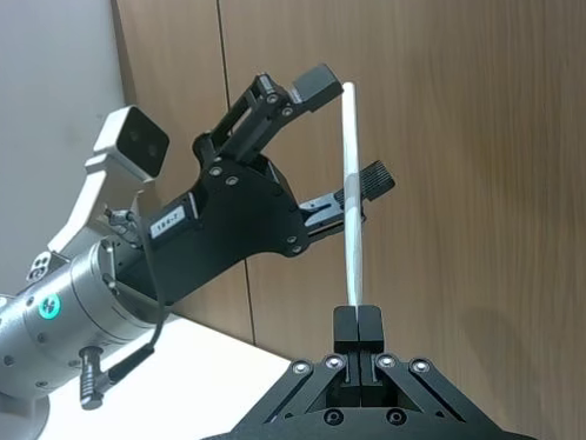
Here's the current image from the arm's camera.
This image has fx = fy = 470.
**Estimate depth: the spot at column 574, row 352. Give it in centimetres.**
About 34.8 cm

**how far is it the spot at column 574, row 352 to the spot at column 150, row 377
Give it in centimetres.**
About 51.5 cm

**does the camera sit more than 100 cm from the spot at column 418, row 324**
No

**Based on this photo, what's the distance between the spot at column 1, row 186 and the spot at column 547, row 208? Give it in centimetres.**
About 78.7 cm

